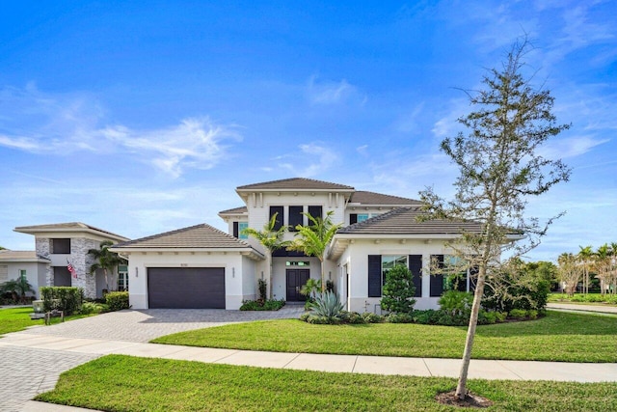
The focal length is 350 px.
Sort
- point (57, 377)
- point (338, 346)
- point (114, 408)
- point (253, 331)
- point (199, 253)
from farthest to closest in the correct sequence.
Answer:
point (199, 253) → point (253, 331) → point (338, 346) → point (57, 377) → point (114, 408)

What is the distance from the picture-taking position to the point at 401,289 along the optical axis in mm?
13703

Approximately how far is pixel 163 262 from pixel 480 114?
56.5 ft

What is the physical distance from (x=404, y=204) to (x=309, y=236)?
9.93 meters

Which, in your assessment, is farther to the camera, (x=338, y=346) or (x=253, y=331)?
(x=253, y=331)

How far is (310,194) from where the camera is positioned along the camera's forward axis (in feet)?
74.1

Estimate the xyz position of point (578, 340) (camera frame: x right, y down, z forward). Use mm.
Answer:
(7249, 3592, 9250)

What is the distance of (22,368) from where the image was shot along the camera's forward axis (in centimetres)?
760

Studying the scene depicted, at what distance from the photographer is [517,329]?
35.8ft

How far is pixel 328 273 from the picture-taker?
22.9 meters

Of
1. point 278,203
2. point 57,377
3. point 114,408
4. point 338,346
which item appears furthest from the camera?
point 278,203

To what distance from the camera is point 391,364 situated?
7.29 metres

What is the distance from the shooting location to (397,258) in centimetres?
1495

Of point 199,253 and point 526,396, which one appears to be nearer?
point 526,396

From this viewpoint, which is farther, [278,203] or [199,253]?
[278,203]

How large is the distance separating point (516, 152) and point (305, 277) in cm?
1902

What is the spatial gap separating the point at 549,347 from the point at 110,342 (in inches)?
473

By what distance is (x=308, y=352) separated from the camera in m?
8.36

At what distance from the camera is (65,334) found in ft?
39.1

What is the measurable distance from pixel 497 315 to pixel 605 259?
110 ft

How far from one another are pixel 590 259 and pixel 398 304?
3635cm

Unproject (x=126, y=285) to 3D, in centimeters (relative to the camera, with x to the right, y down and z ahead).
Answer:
(-1555, 677, 2953)

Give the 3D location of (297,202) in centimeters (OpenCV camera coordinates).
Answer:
(-73, -25, 2267)
